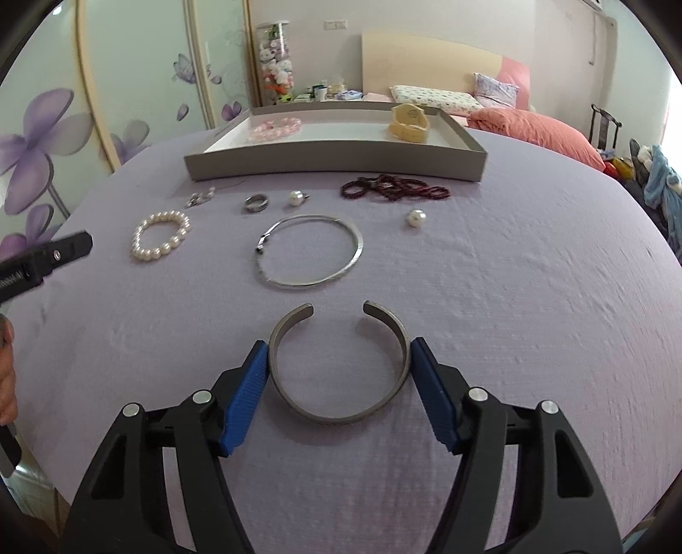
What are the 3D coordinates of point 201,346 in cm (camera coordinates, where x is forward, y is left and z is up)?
(13.0, 7.8, -3.9)

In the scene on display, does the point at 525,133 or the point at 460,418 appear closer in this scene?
the point at 460,418

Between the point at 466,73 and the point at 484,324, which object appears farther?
the point at 466,73

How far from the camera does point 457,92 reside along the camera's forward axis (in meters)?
1.568

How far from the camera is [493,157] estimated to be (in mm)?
291

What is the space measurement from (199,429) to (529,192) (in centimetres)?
33.8

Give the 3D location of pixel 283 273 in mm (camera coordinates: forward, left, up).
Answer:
(163, 35, 2)

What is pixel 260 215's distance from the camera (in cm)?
20.6

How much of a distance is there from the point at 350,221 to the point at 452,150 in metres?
0.128

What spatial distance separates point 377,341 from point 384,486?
0.072m

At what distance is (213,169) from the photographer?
0.250 metres

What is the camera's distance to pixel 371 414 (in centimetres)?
10.3

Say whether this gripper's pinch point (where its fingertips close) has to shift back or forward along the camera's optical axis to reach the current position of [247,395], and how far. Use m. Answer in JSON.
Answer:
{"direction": "back", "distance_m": 0.050}

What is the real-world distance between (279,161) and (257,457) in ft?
0.811

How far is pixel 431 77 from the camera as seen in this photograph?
156.4 centimetres

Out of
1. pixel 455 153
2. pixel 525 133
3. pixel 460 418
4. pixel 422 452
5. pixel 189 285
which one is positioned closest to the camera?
pixel 460 418

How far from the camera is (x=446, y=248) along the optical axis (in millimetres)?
173

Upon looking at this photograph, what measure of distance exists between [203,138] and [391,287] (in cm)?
45.6

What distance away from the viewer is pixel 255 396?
0.285 ft

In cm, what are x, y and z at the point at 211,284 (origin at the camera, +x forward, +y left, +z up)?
(16.0, 8.5, -0.5)

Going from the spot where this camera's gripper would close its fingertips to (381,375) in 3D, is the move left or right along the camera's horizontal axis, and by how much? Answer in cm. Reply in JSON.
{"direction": "right", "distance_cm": 1.9}

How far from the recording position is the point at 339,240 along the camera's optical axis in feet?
0.593

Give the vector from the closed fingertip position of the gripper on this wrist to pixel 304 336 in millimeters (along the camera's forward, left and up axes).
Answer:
(5, 19, 6)

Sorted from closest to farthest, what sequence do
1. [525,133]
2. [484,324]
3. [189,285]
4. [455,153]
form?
[484,324]
[189,285]
[455,153]
[525,133]

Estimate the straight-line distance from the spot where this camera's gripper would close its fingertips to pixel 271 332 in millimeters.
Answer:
39

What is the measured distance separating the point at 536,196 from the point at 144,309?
388 millimetres
